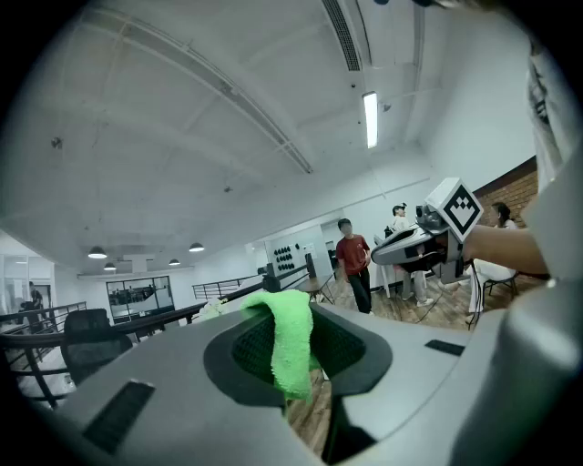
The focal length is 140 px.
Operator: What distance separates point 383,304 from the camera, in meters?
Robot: 2.137
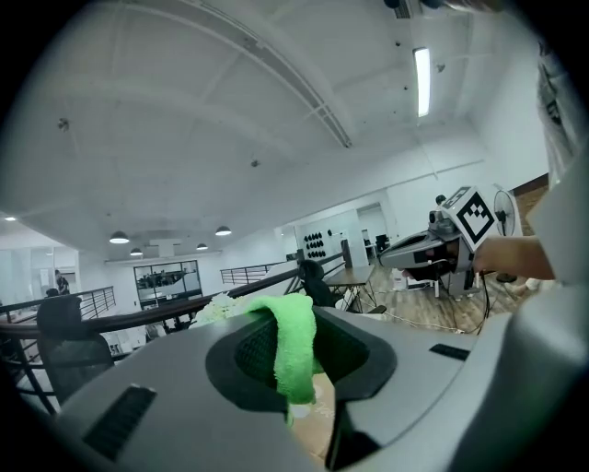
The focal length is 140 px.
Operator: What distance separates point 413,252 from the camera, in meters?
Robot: 0.170
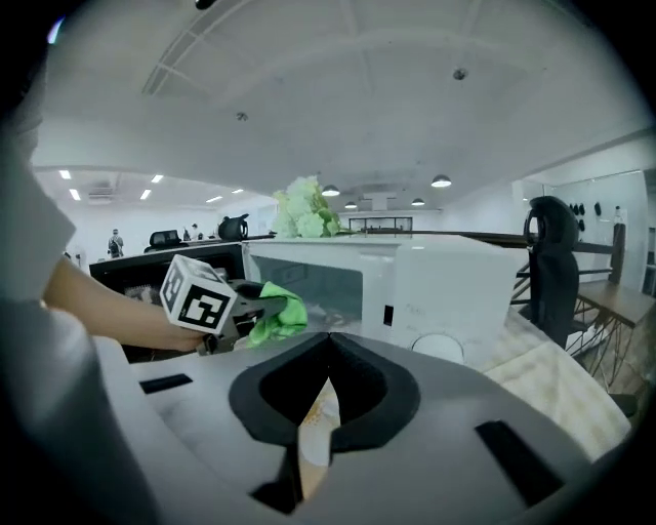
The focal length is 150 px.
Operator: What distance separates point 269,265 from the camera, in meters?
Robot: 0.394
